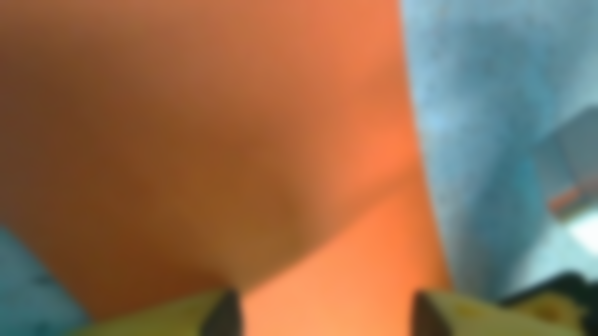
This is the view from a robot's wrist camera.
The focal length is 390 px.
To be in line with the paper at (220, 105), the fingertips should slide 0.023 metres to the left.
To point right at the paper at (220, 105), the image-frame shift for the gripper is up.
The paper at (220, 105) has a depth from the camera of 0.084 metres.
